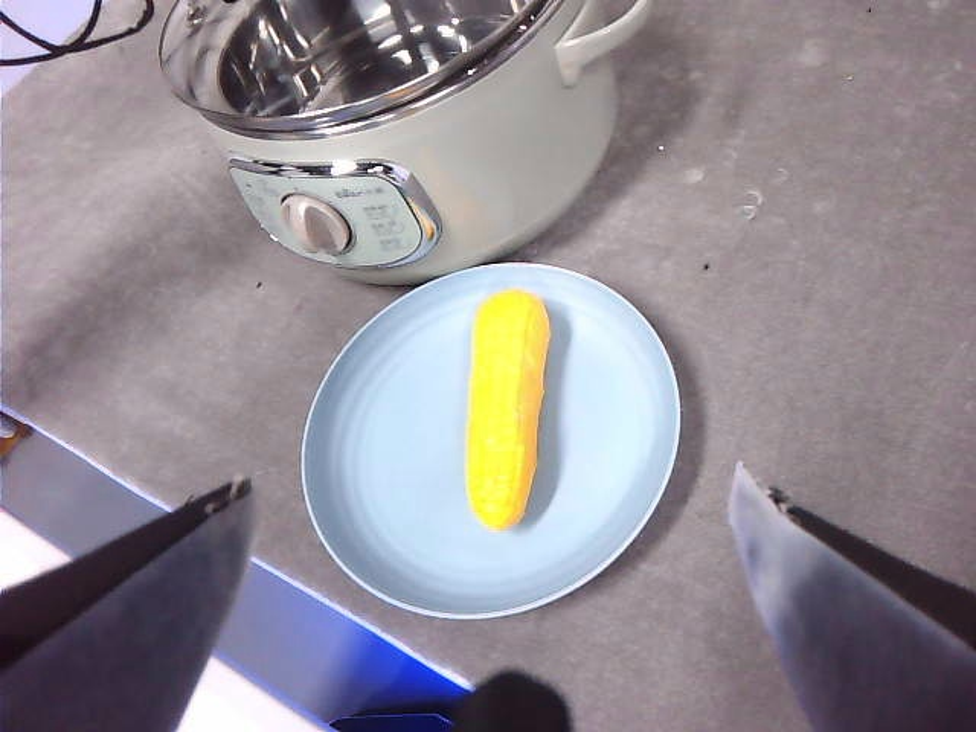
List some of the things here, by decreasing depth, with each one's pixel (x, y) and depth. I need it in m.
1. light blue plate: [383, 443]; 0.390 m
2. yellow corn cob: [511, 333]; 0.365 m
3. white electric cooking pot: [374, 141]; 0.334 m

